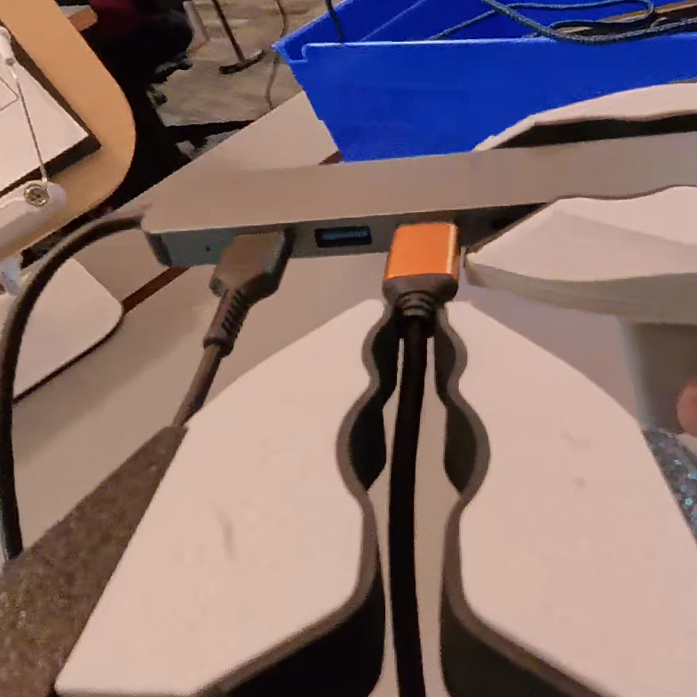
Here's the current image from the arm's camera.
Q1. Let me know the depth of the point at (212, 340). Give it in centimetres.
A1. ~13.4 cm.

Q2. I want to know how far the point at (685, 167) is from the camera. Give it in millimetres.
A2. ~145 mm.

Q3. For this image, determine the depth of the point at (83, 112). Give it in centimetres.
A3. ~41.3 cm.

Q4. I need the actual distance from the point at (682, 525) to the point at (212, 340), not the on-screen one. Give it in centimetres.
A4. ~8.7 cm.

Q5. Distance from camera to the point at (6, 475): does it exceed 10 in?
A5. Nope.

